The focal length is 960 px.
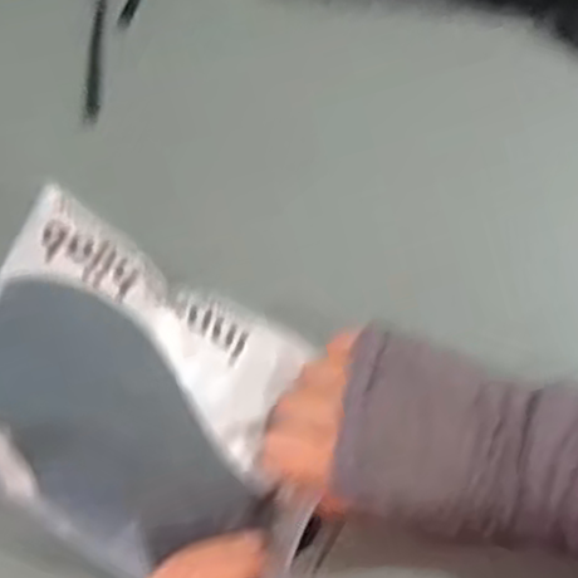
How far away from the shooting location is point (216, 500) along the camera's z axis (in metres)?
0.473

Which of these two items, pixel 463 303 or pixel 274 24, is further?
pixel 274 24

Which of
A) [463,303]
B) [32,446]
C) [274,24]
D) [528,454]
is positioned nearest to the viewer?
[528,454]

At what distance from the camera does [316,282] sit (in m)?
0.569

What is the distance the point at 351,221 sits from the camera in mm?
578

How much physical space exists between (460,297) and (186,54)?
23.1 cm

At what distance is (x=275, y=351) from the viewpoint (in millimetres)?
507

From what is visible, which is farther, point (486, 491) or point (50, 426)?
point (50, 426)

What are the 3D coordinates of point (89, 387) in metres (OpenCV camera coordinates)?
(-0.093, 0.048, 0.471)

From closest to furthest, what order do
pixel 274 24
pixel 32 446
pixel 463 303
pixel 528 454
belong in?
1. pixel 528 454
2. pixel 32 446
3. pixel 463 303
4. pixel 274 24

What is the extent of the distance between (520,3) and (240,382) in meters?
0.288

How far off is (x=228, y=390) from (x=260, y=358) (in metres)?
0.026

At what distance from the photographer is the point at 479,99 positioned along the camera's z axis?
56.7 cm

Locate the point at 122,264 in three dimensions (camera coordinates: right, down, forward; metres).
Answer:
(-0.081, -0.011, 0.495)

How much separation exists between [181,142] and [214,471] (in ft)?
0.740

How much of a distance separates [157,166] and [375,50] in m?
0.150

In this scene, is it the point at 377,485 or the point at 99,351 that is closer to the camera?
the point at 377,485

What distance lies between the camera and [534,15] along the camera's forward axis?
57.9 centimetres

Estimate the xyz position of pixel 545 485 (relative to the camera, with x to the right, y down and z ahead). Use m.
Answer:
(0.114, 0.087, 0.412)

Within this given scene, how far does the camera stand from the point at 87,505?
470 mm

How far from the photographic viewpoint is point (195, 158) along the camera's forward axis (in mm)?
605

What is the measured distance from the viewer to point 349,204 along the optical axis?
581 mm

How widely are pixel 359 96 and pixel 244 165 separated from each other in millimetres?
82
